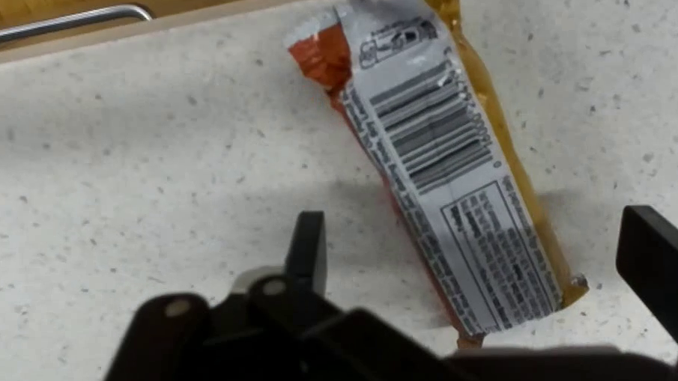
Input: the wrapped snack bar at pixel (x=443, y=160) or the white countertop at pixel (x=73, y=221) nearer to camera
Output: wrapped snack bar
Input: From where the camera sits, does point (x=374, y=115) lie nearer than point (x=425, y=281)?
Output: yes
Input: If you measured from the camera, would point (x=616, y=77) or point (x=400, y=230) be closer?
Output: point (x=616, y=77)
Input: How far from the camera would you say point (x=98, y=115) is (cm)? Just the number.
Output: 18.5
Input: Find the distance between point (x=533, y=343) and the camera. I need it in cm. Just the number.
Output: 21.0
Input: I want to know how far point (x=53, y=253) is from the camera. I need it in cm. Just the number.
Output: 21.5
